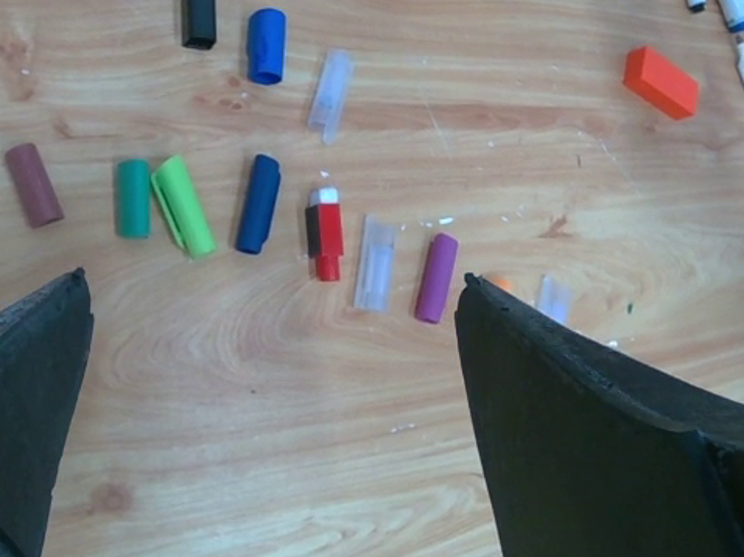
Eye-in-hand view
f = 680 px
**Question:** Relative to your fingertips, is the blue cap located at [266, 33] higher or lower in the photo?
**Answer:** higher

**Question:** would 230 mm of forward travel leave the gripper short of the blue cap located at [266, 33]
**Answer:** no

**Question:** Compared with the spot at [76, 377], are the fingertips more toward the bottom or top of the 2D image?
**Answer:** top

